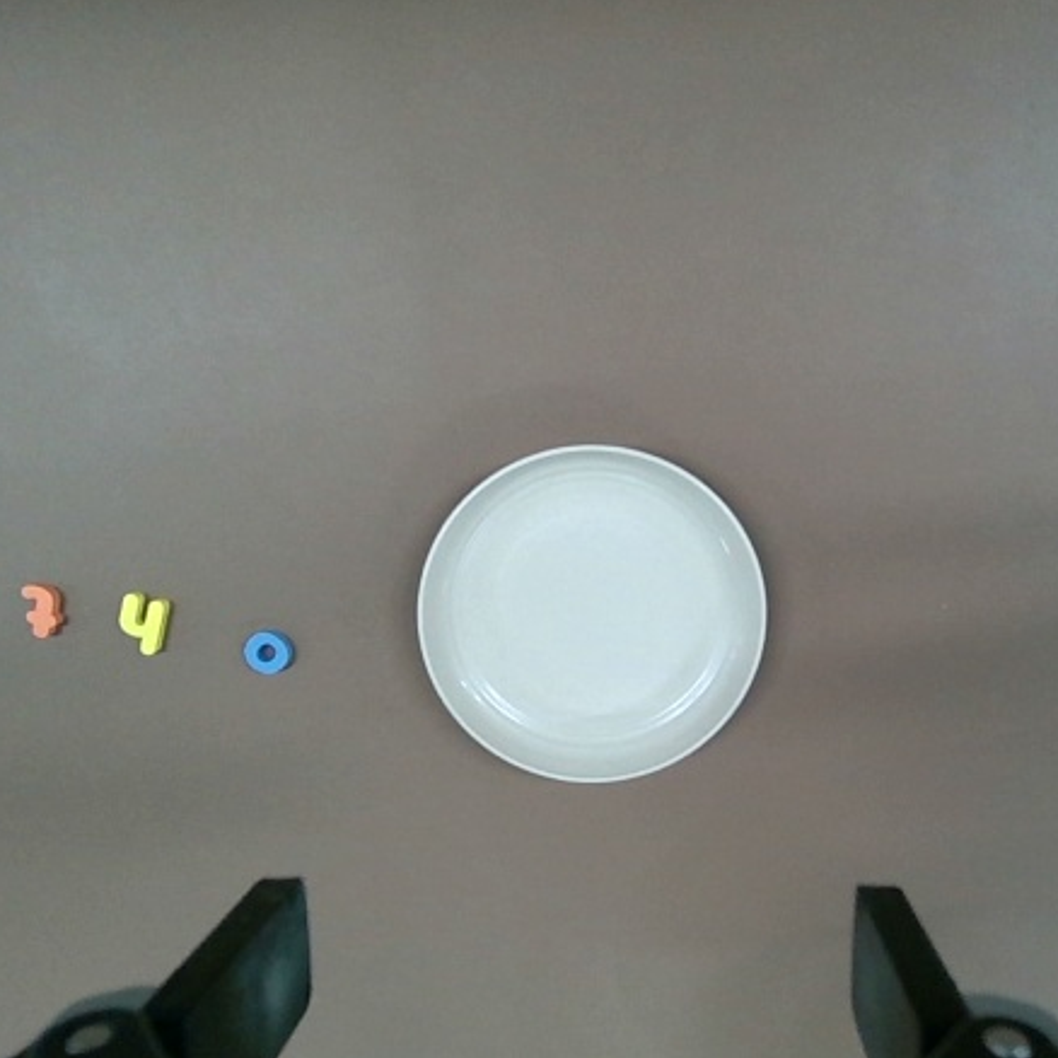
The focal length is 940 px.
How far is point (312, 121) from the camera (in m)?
0.50
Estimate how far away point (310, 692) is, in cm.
55.8
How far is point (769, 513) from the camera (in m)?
0.55
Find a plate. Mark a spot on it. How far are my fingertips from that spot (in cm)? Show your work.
Where the fingertips would meet: pixel (589, 907), depth ≈ 16.4 cm
Plate: pixel (593, 605), depth ≈ 55.3 cm
Ahead = object depth - fingertip depth = 55.3 - 16.4 = 38.9 cm
Right of the fingertips ≈ -2.3 cm
Down from the fingertips ≈ -3.7 cm
Distance = sqrt(ahead^2 + right^2 + down^2) = sqrt(38.9^2 + (-2.3)^2 + (-3.7)^2) = 39.1 cm
